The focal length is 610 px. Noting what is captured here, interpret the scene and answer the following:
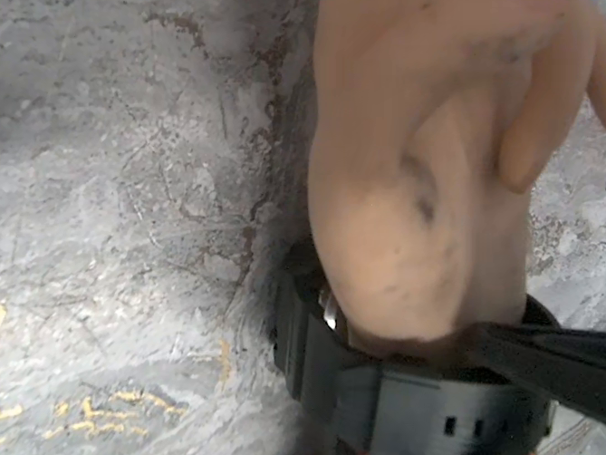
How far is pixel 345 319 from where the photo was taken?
6.55 inches

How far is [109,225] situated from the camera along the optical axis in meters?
0.144

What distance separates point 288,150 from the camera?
0.578 ft

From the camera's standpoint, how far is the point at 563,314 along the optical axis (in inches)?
12.78

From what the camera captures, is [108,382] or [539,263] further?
[539,263]

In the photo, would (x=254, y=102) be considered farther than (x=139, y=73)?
Yes

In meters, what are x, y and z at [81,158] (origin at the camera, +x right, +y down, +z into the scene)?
(-0.052, -0.015, 0.135)

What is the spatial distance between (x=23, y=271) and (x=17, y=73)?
0.042m

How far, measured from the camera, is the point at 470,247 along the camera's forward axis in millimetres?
164

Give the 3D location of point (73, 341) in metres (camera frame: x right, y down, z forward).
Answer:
(-0.057, 0.026, 0.147)

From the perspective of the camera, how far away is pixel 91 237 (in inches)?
5.60

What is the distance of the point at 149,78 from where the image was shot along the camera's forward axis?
14.1cm

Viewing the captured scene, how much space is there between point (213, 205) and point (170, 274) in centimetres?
2.1

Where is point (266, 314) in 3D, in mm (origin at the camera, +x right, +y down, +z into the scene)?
(-12, 24, 188)

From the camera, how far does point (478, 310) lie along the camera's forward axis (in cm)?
17.2

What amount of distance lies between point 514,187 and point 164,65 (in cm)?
9.5

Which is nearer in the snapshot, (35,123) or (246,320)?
(35,123)

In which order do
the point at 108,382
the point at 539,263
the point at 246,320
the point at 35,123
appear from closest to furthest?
1. the point at 35,123
2. the point at 108,382
3. the point at 246,320
4. the point at 539,263

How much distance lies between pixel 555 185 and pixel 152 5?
0.209 m

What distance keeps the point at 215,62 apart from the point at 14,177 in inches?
2.22

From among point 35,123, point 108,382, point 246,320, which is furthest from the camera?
point 246,320

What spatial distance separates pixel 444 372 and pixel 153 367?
0.077 metres

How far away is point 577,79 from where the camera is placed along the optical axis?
6.22 inches
